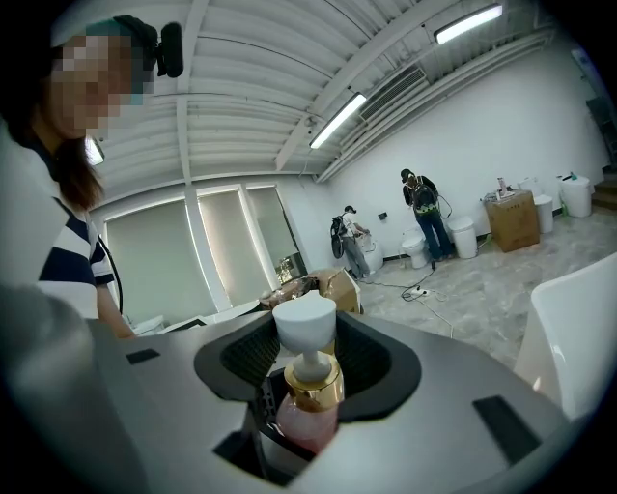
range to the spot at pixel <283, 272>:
287.9 centimetres.
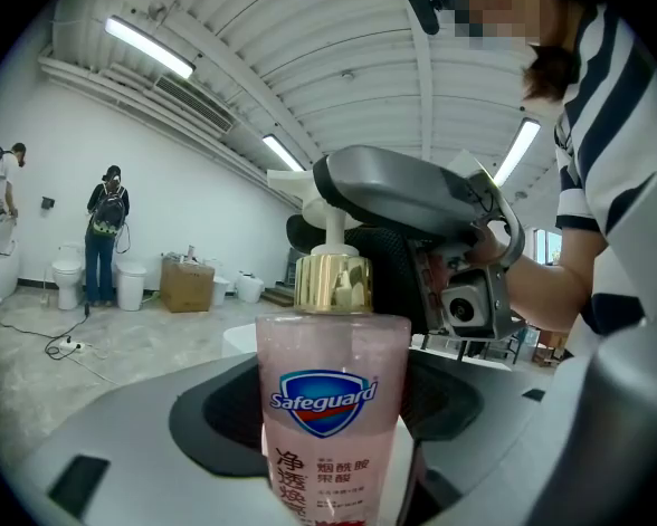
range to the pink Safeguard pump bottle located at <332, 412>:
6.7 centimetres.
